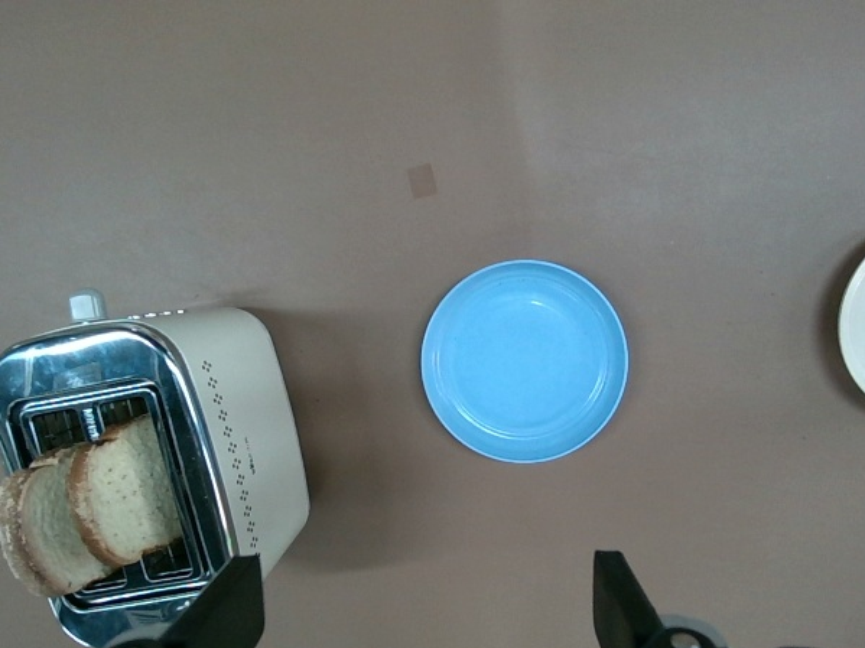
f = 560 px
As seen from the camera, a string stretched from the gripper to the toaster would run in which direction, right or left?
A. right
B. left
B.
Rotating the image by a half turn, which half holds the toaster, left or right?
A. left
B. right
B.
